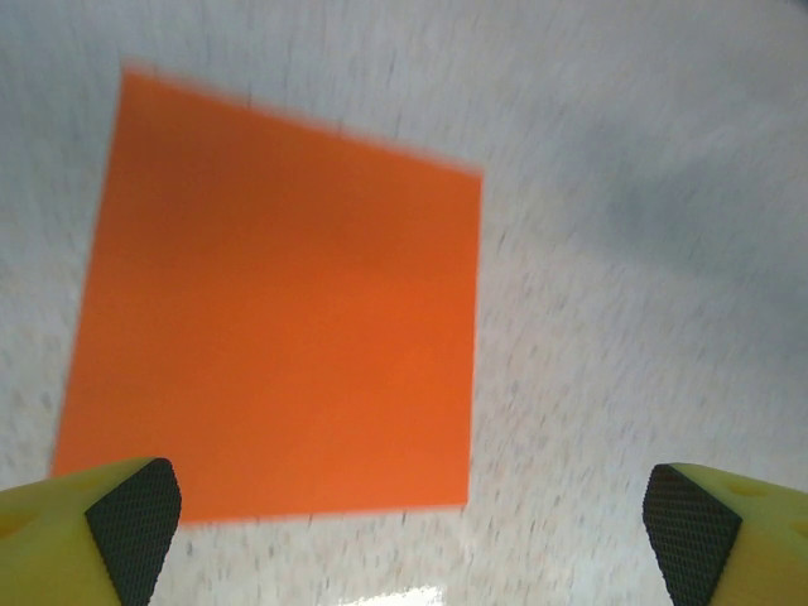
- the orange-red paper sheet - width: 19 cm
